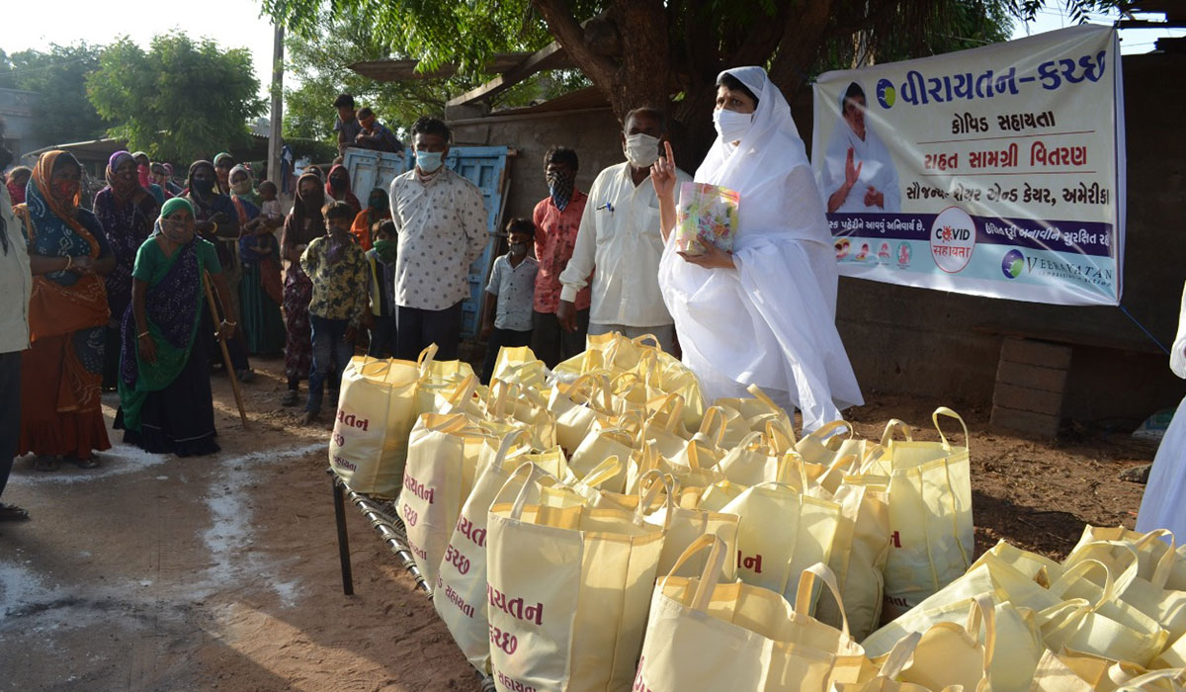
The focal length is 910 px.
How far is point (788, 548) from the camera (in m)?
1.788
